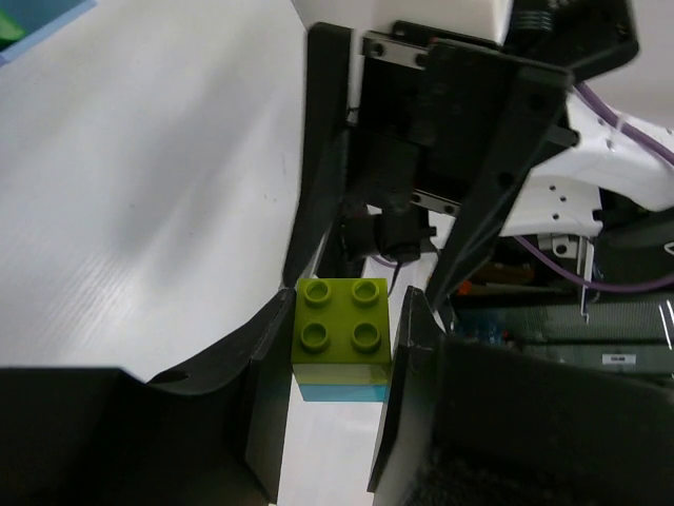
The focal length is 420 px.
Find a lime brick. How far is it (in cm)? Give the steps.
Position in the image: (342, 336)
Opposite edges: (339, 280), (341, 385)
Span in pixels = sqrt((341 - 339)^2 + (385 - 280)^2) = 105 px
Real span ≈ 3.5 cm
Distance = focal length * real span / span in pixels = 420 * 3.5 / 105 = 14.0 cm
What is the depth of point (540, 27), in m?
0.215
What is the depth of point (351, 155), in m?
0.234
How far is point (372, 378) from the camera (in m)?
0.135
